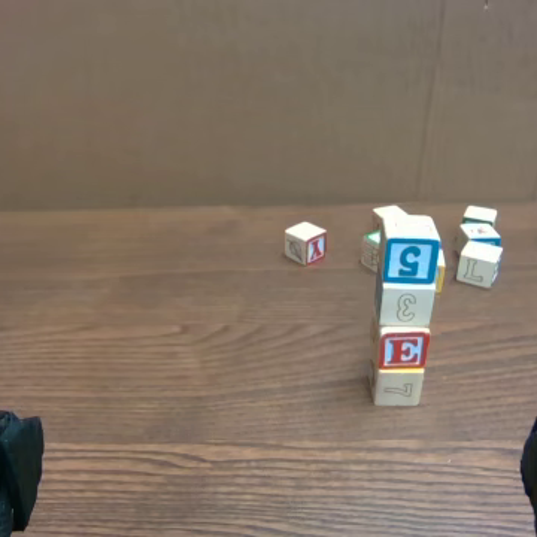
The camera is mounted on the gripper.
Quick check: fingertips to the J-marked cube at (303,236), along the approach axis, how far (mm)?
About 368 mm.

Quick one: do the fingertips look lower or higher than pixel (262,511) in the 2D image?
Higher.

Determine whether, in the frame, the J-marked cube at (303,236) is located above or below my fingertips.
Above.

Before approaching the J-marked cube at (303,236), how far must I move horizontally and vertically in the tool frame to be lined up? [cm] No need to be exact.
4 cm right, 11 cm down.

